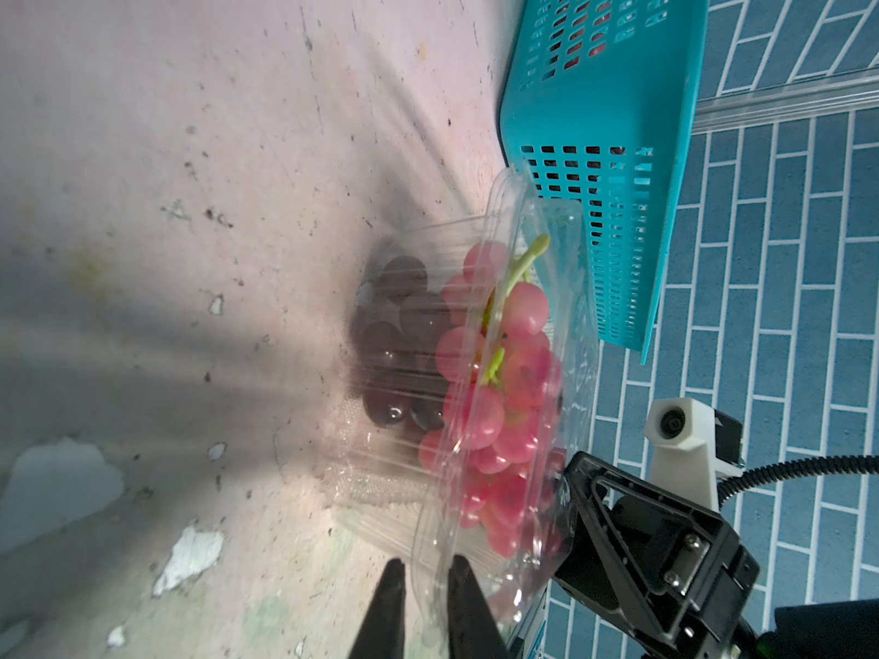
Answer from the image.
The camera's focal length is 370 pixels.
| gripper translation to the teal basket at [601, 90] | Right 9.2cm, up 11.6cm, forward 16.9cm. |
